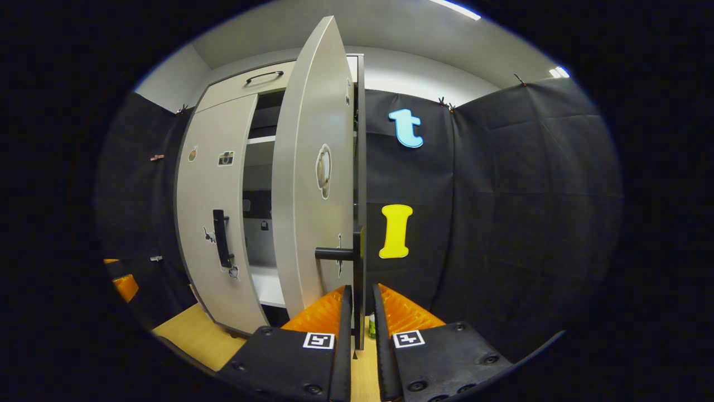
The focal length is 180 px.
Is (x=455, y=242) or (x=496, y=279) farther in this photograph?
(x=455, y=242)

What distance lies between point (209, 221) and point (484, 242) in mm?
1082

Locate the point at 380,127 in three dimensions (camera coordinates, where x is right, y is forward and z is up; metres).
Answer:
(0.115, 0.856, 0.467)

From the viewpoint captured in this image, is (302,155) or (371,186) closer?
(302,155)

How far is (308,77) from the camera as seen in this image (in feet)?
0.290

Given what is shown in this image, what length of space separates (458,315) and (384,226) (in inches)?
31.21

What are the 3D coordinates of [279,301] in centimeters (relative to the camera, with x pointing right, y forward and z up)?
(-19.0, 34.1, -26.2)

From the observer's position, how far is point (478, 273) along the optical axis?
722 millimetres

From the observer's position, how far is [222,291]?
307 millimetres

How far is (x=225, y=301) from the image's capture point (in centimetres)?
30.7

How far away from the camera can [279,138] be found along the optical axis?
88 mm

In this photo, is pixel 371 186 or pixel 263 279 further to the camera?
pixel 371 186

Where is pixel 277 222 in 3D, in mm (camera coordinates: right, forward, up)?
(-44, 90, -11)

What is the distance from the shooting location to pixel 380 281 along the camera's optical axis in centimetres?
88.3

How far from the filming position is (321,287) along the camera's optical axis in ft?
0.417

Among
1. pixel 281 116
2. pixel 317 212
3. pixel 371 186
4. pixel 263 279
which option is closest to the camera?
pixel 281 116

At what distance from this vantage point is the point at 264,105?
0.373 metres

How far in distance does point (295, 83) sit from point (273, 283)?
21.19 inches

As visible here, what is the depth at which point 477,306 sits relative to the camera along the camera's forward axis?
25.68 inches

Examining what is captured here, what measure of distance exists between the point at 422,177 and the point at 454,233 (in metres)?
0.418

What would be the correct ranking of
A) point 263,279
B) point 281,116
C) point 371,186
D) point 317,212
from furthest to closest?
point 371,186 → point 263,279 → point 317,212 → point 281,116

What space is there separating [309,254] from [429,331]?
0.088 m

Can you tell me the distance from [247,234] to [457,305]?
1177 millimetres
